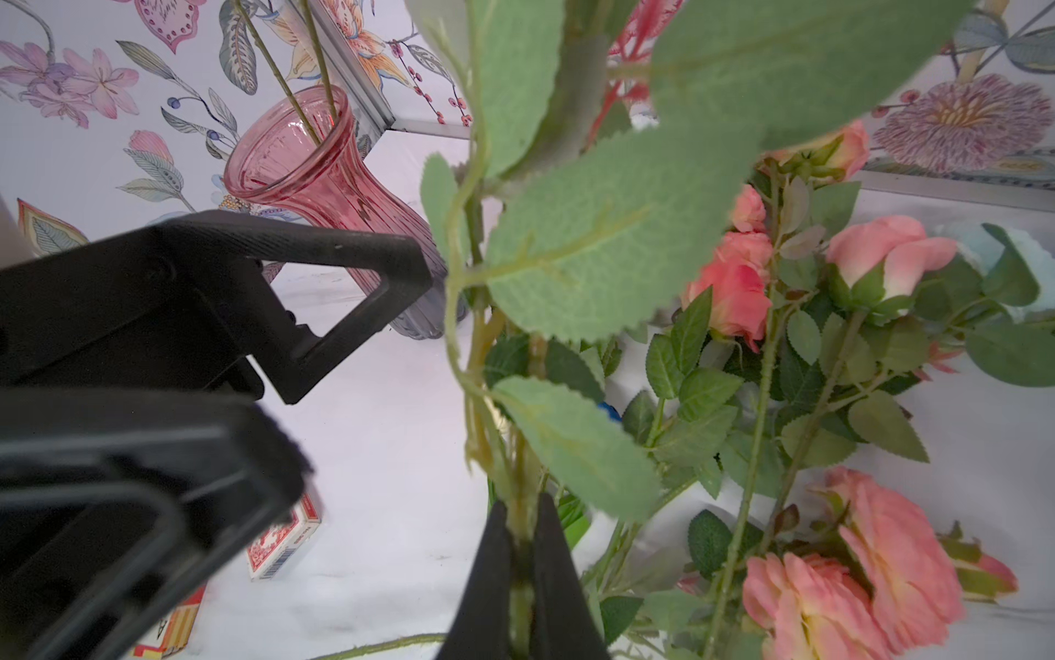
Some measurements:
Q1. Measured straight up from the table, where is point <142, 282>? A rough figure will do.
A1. 11 inches

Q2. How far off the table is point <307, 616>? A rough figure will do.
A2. 0 inches

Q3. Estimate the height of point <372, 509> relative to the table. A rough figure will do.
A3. 0 inches

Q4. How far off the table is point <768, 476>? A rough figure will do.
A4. 1 inch

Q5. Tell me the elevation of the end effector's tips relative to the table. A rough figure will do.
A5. 8 inches

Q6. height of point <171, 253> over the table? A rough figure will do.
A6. 11 inches

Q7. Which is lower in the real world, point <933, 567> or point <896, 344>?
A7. point <896, 344>

